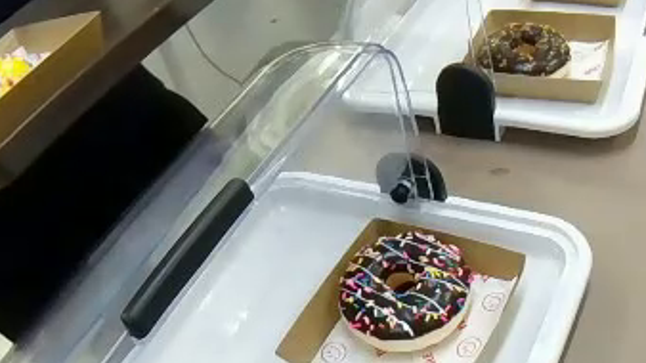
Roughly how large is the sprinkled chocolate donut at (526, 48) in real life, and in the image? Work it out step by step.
True span ≈ 9.3 cm
Edges: (476, 49), (568, 49)
Span in the image = 568 - 476 = 92 px
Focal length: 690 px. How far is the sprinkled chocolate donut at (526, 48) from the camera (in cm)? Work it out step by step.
Depth = focal length * true span / span in the image = 690 * 9.3 / 92 = 69.8 cm
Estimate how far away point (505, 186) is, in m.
0.582
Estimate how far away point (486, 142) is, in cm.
62.3
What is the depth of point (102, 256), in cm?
35.0
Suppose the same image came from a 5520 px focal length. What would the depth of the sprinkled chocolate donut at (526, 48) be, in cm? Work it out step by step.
Depth = focal length * true span / span in the image = 5520 * 9.3 / 92 = 558.0 cm
